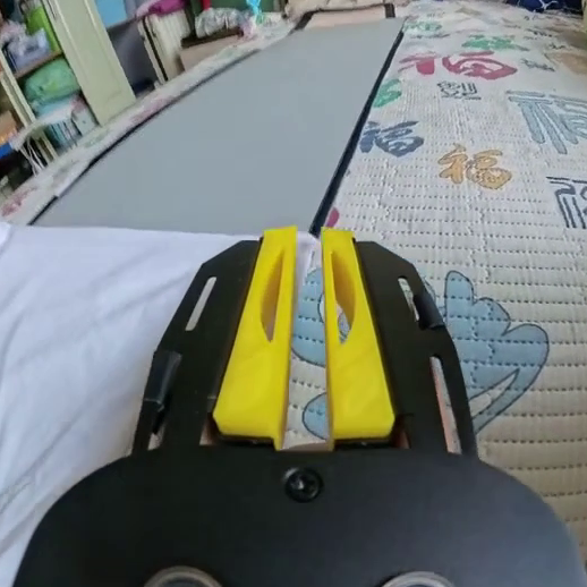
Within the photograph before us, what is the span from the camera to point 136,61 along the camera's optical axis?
2892mm

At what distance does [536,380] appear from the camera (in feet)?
0.598

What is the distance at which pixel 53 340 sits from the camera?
0.298 metres

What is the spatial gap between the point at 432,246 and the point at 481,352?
0.108m

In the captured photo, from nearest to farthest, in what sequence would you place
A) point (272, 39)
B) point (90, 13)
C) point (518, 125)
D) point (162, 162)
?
point (518, 125)
point (162, 162)
point (272, 39)
point (90, 13)

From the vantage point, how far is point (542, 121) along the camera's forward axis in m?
0.346

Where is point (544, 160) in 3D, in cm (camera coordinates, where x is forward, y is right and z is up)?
(29.9, 31.4, 15.2)

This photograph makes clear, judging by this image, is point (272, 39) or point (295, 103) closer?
point (295, 103)

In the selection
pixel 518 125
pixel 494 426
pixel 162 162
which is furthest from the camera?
pixel 162 162

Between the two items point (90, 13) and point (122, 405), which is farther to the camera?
point (90, 13)

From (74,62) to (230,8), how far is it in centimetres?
168.9

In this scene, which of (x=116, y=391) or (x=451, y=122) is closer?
(x=116, y=391)

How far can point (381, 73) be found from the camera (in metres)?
0.568

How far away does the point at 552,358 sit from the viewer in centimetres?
18.6

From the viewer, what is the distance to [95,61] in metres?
2.314

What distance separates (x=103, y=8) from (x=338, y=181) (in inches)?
157.94

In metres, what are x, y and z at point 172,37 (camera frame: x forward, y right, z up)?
(2.181, -1.143, 2.275)

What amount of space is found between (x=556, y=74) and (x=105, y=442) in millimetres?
967

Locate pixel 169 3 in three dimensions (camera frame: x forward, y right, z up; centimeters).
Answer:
(194.2, -115.1, 250.4)

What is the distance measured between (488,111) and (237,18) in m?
2.343

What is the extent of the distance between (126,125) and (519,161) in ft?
3.614

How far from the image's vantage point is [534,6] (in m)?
1.019

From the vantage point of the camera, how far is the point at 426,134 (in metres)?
0.381
